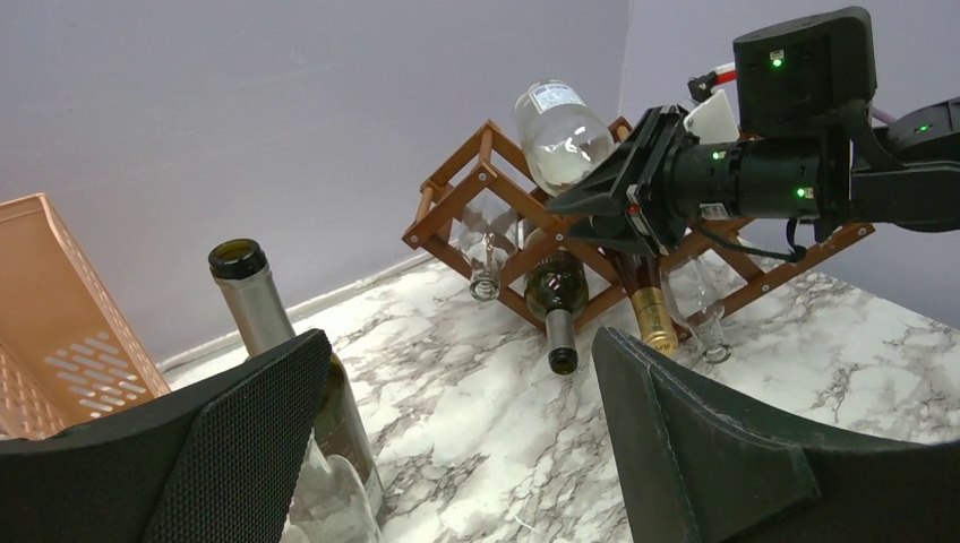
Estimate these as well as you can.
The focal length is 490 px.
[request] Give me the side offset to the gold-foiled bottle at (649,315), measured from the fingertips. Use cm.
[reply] Right: 15.5 centimeters
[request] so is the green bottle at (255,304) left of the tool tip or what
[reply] Yes
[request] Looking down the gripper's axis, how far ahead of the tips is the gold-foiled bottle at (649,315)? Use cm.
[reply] 17.1 centimeters
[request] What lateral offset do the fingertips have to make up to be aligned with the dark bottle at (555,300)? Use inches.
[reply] Right: 3.4 inches
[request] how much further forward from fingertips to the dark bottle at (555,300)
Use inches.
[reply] 9.4 inches
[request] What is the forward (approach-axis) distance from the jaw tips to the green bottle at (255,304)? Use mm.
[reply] 82 millimeters
